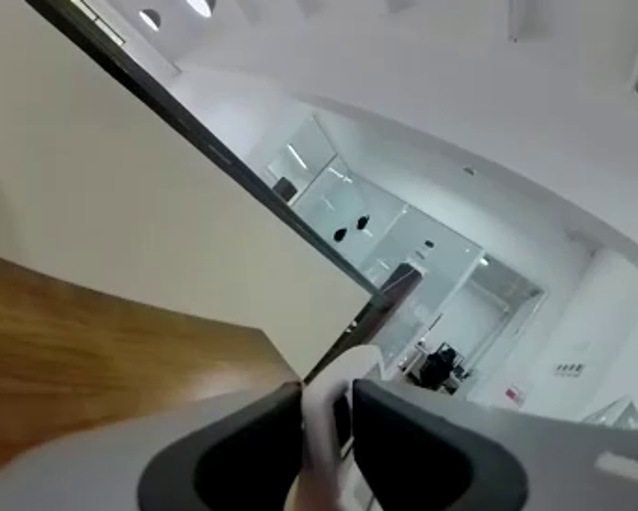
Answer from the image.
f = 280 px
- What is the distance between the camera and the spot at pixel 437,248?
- roughly 3.57 m
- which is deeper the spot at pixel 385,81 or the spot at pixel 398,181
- the spot at pixel 398,181
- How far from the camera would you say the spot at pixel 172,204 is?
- roughly 0.38 m
